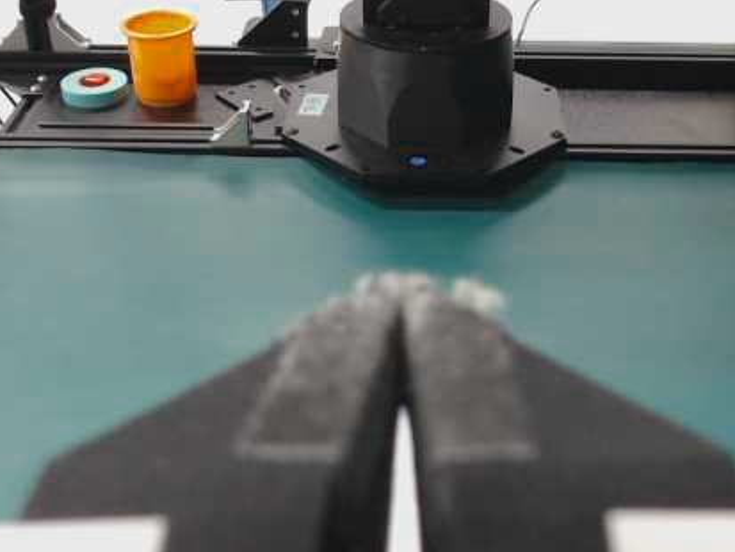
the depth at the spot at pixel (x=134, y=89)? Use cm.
94.6 centimetres
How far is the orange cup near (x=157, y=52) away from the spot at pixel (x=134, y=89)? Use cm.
6.6 centimetres
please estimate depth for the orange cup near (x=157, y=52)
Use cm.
89.1 centimetres
